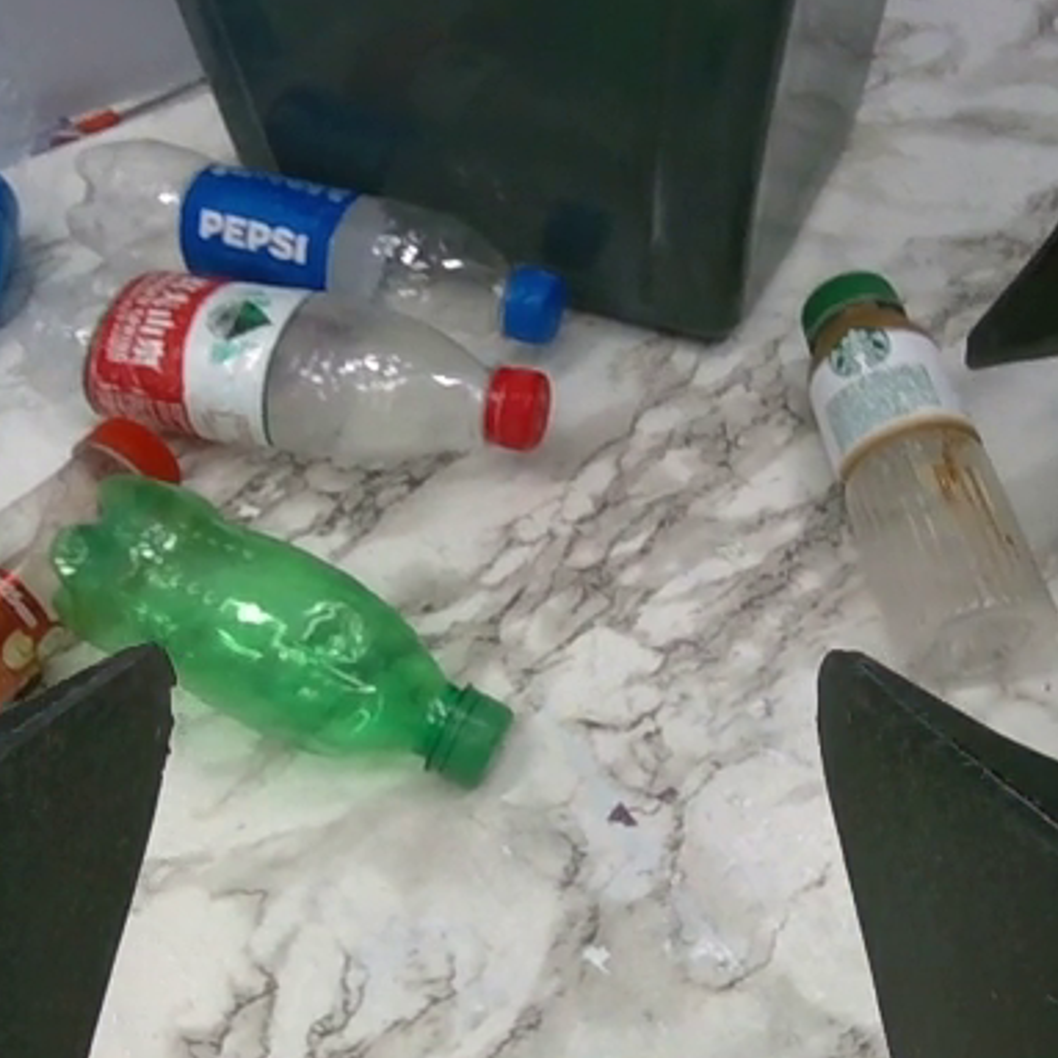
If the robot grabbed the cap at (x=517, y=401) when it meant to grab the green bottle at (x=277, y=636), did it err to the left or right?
Right.

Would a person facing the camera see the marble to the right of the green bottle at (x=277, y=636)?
No.

